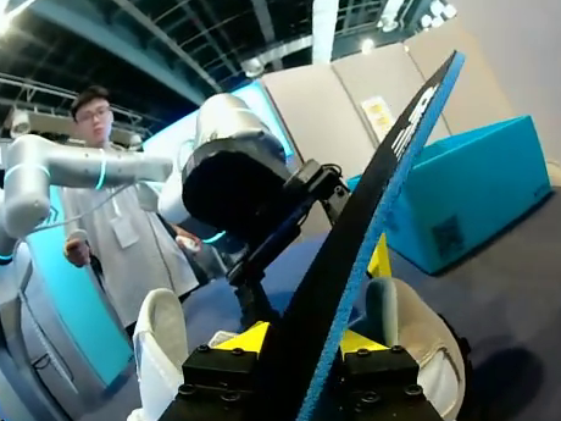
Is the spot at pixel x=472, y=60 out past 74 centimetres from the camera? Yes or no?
Yes.

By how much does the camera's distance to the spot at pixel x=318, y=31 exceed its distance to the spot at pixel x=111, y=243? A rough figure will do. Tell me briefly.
Roughly 361 centimetres farther from the camera.

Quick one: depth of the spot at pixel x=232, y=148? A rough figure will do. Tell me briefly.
19 centimetres or so.

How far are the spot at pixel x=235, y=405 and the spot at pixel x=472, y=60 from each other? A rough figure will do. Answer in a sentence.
My estimate is 232 centimetres.

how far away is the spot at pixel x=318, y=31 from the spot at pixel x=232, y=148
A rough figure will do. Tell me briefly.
Estimated: 571 centimetres.

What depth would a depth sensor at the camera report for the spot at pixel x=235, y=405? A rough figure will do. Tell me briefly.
6 centimetres from the camera.

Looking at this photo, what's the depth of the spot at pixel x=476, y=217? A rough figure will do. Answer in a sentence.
It's about 27 centimetres away.

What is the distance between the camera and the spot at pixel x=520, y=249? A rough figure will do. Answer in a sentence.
The depth is 21 centimetres.

